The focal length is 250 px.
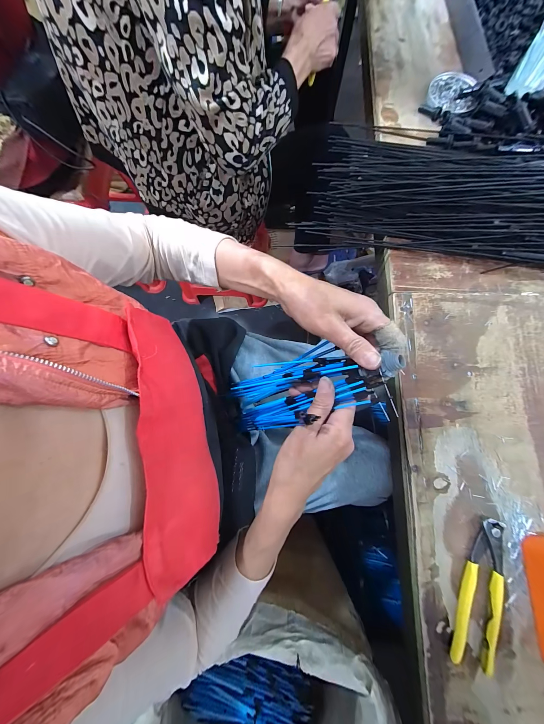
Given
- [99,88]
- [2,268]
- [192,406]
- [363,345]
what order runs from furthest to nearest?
[99,88] → [192,406] → [363,345] → [2,268]

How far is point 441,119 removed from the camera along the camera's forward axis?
16.72 inches

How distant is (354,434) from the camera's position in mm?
448

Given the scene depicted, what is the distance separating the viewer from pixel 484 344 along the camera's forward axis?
0.362 metres

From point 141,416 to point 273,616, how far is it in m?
0.388

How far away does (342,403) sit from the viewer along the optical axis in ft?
0.827

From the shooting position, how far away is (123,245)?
0.264m

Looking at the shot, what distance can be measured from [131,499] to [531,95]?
0.772 meters

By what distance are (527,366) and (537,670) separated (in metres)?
0.360

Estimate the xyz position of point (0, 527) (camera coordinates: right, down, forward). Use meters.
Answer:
(-0.140, 0.085, 0.128)

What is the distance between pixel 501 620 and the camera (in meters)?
0.296

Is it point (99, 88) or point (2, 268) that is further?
point (99, 88)

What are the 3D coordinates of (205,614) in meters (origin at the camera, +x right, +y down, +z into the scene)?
(-0.072, 0.272, 0.267)

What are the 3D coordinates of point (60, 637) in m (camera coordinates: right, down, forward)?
(-0.115, 0.150, 0.135)

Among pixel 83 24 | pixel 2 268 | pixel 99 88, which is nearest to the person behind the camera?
pixel 2 268

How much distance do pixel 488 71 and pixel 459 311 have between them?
1.446ft

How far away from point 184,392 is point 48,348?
0.108 m

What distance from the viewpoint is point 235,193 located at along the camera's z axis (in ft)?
1.842

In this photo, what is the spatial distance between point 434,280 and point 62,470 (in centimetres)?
48.6

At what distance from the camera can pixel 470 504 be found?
32.2cm

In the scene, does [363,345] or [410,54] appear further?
[410,54]

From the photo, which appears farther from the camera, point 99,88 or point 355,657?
point 99,88

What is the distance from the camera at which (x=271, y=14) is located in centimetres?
54.3
